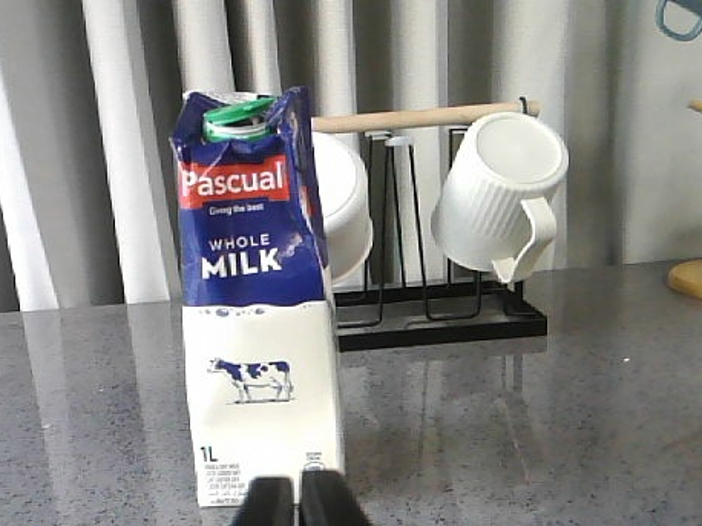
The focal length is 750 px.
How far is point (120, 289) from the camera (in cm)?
79.5
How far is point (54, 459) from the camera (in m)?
0.448
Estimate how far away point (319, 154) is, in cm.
53.3
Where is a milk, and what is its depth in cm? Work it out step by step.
Pixel: (258, 307)
Opposite edges: (185, 301), (330, 292)
Span in the image = √((330 − 185)² + (301 − 292)²) = 145 px
Real span ≈ 6.5 cm
Distance = focal length × real span / span in the image = 750 × 6.5 / 145 = 33.6 cm
